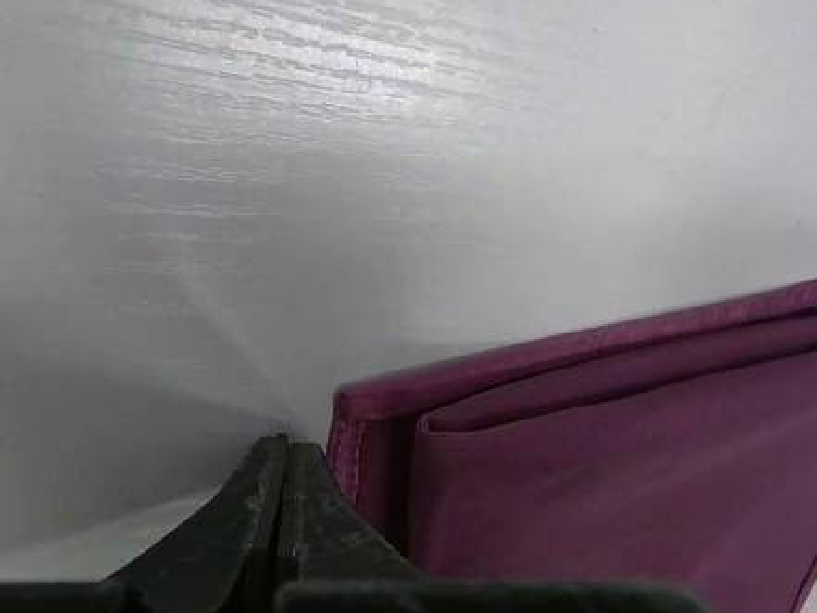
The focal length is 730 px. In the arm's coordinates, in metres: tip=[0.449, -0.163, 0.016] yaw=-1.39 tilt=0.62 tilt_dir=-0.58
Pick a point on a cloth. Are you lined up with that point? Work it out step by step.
Cloth: pixel (701, 450)
Spot straight below the gripper: (284, 448)
Error right in the picture ≈ 0.139 m
Error up in the picture ≈ -0.040 m
Picture right, in the arm's axes = (cos(yaw), sin(yaw)) = (cos(-1.39), sin(-1.39)) = (0.180, -0.984)
Picture up, in the arm's axes = (-sin(yaw), cos(yaw)) = (0.984, 0.180)
Move = error right * picture right + error up * picture up = 0.139 * (0.180, -0.984) + (-0.040) * (0.984, 0.180) = (-0.014, -0.144) m
Goal = tip + move = (0.449, -0.163) + (-0.014, -0.144) = (0.435, -0.307) m
Length of the move = sqrt((-0.014)^2 + (-0.144)^2) = 0.145 m
Lined up (within 0.02 m)? 0.145 >= 0.02, so no
